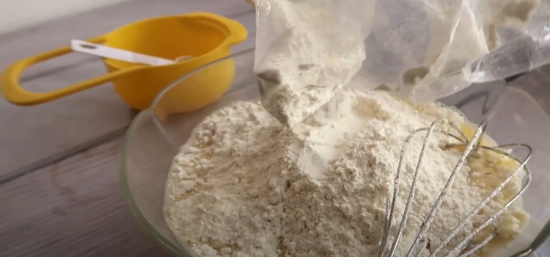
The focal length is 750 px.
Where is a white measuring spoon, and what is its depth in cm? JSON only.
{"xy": [122, 54], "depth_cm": 58.2}
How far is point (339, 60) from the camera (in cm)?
43.3
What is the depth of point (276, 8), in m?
0.423
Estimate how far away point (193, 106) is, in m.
0.568
